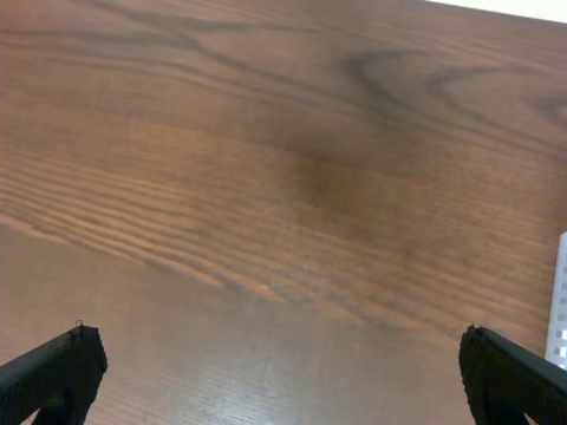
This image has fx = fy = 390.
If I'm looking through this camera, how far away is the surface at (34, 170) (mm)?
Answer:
390 mm
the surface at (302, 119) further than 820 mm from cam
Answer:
no
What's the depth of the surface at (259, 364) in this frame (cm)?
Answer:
33.3 cm
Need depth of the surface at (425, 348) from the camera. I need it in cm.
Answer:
33.0 cm
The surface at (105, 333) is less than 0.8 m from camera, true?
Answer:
yes
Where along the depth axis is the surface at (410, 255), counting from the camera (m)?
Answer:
0.351 m
